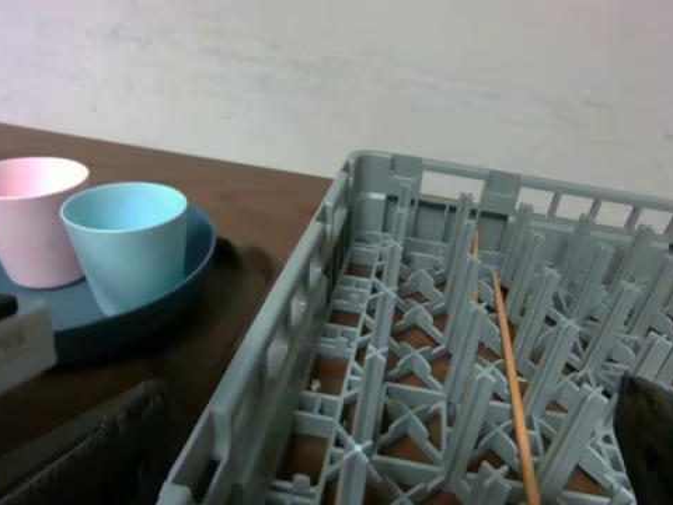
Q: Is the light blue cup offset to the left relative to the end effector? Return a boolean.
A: true
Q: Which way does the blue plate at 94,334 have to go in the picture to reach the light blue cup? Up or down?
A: up
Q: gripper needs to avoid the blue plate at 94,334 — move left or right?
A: right
